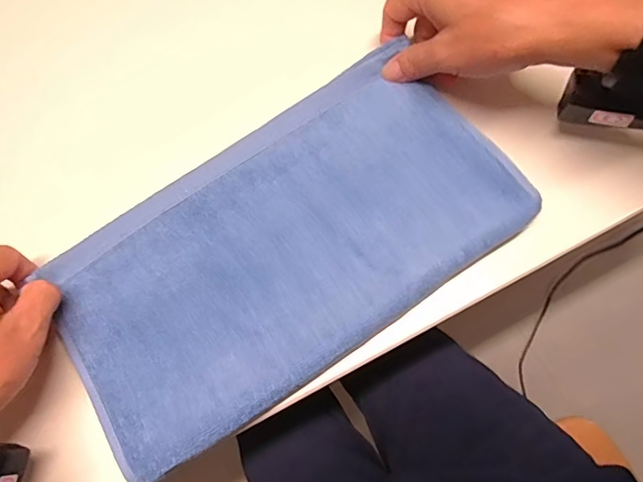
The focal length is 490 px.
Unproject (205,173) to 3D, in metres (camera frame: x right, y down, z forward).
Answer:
(-0.089, -0.051, 0.376)

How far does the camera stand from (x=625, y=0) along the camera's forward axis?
0.948ft

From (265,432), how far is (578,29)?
1.498ft

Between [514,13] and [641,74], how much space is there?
81 mm

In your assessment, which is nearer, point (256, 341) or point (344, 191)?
point (256, 341)

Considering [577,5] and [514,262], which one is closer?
[577,5]

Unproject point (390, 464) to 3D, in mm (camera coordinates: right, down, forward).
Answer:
(80, 261, 558)

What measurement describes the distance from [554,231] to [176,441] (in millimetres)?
387

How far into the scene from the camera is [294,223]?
0.35 m

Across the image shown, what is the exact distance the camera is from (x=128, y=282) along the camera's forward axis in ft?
1.11

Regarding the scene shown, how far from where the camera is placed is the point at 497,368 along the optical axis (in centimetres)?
109.9

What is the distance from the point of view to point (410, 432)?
53.6 cm

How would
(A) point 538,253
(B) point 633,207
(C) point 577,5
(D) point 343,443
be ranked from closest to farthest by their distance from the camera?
(C) point 577,5
(B) point 633,207
(A) point 538,253
(D) point 343,443

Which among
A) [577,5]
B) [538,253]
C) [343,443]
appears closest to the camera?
[577,5]

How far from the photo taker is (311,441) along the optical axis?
21.10 inches

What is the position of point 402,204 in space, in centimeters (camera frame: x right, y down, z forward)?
(5.8, -2.6, 36.2)

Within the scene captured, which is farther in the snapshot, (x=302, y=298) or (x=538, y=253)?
(x=538, y=253)

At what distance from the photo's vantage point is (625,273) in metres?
1.46

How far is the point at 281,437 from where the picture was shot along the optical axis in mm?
530

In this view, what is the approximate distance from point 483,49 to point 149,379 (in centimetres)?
30.2

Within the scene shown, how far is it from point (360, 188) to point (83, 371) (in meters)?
0.23

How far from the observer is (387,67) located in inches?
15.61

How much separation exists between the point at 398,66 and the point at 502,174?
0.12m
